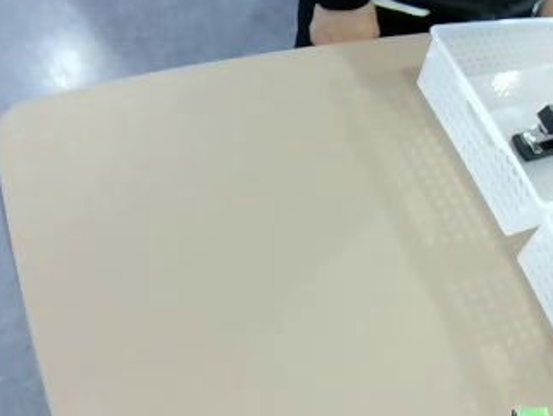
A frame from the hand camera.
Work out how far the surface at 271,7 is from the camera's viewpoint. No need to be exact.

2.01 m.

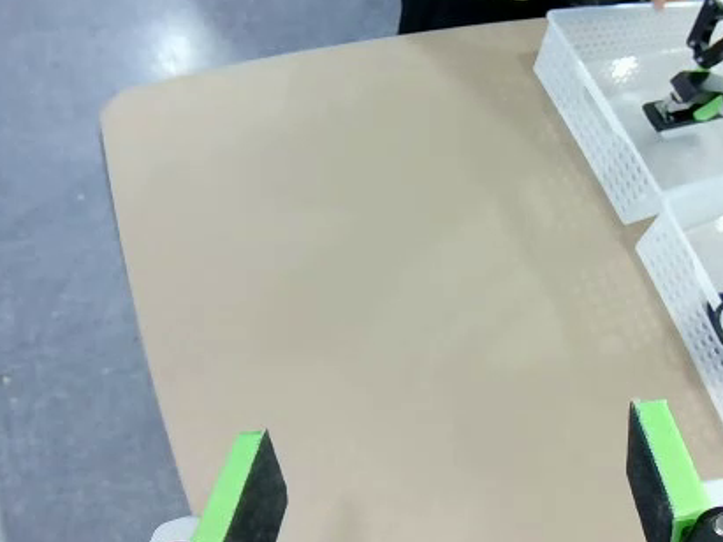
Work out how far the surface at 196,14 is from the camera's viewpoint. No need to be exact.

1.78 m.

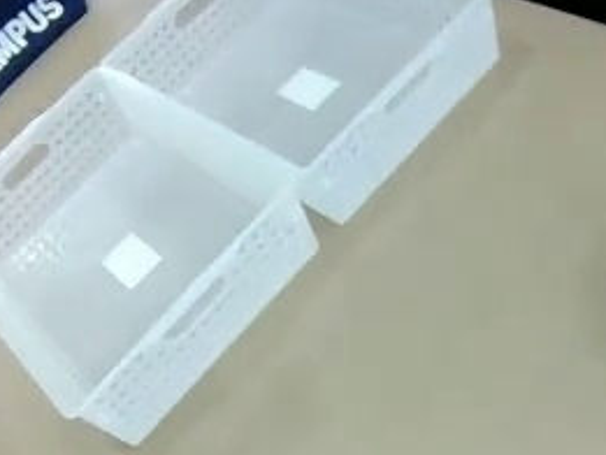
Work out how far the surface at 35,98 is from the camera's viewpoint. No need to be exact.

0.90 m.

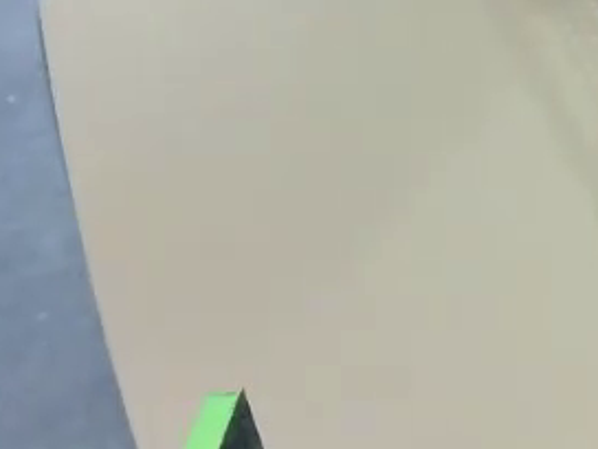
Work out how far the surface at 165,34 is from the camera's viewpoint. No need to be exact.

0.53 m.

